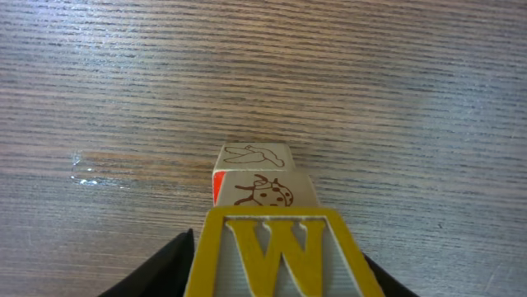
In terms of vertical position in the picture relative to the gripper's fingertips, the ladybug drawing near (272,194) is further up.
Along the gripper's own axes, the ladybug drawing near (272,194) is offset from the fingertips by 4 mm to the right, 24 mm up and 3 mm back.
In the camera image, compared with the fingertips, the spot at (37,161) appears higher.
